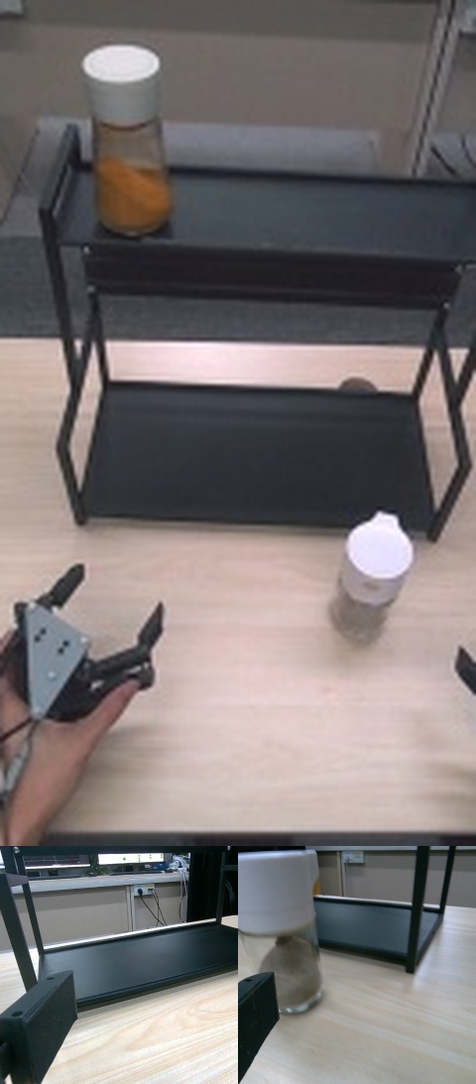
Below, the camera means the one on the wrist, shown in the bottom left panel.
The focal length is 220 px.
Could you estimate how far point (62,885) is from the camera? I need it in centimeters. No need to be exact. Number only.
132
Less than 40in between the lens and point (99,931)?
no
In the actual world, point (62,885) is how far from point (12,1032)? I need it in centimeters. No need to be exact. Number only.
138
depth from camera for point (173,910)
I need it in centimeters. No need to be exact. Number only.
165
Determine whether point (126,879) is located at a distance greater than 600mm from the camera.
yes
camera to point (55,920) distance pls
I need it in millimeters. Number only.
1415
